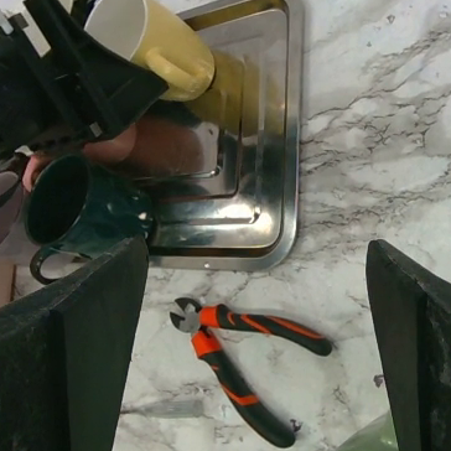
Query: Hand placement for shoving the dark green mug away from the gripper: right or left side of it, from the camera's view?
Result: Right.
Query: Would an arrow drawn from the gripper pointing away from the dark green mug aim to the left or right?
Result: Right.
